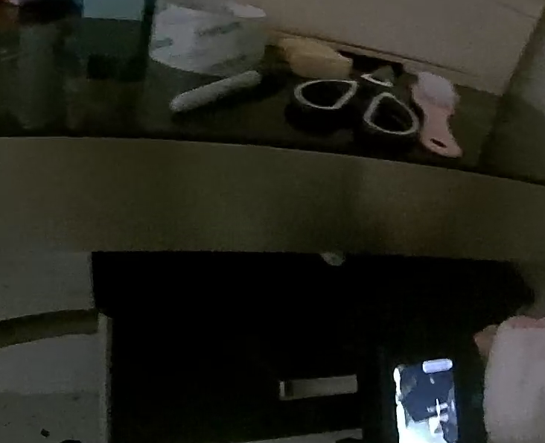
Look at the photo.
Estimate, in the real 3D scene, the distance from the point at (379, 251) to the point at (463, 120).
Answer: 0.157 metres
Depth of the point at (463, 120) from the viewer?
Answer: 0.426 metres
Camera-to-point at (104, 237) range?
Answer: 0.283 metres
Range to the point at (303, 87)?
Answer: 0.353 metres
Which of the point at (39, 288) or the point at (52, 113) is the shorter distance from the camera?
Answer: the point at (52, 113)
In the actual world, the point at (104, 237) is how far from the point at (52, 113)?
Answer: 0.071 metres
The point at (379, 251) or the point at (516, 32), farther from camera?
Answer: the point at (516, 32)
